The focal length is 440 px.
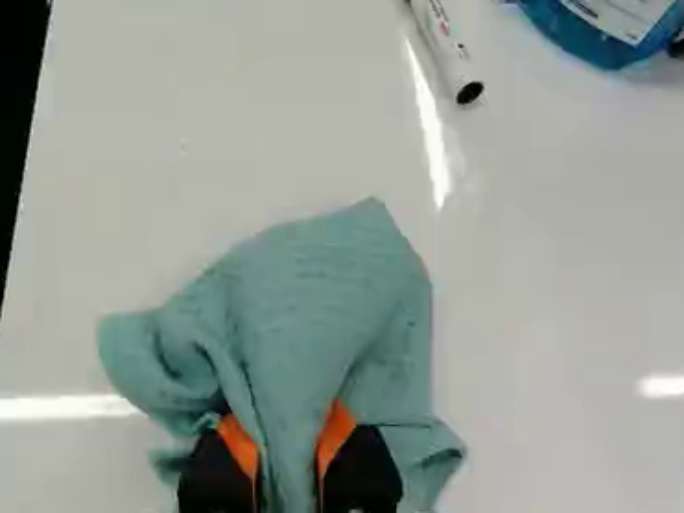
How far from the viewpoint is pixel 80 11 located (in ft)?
1.038

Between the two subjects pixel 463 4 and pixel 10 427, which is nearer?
pixel 10 427

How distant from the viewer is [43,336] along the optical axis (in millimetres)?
201

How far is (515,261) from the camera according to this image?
0.259 meters

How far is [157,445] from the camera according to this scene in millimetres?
183

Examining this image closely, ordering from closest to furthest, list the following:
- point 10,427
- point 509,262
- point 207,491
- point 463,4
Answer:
point 207,491, point 10,427, point 509,262, point 463,4

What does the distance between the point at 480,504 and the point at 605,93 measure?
0.277 metres

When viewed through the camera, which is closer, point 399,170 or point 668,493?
point 668,493

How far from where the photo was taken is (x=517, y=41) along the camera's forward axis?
0.349m

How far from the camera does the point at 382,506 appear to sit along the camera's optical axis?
0.112m

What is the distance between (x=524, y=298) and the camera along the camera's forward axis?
0.814ft

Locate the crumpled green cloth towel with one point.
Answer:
(323, 288)

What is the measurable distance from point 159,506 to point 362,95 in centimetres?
26.6

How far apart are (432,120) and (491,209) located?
70 mm

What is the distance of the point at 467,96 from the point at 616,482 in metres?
0.235

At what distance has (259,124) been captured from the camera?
28.6 centimetres

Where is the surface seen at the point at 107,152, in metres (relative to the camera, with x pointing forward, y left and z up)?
(0.262, 0.139, 0.061)

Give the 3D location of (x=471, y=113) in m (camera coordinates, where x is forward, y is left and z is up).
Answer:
(0.310, -0.078, 0.086)
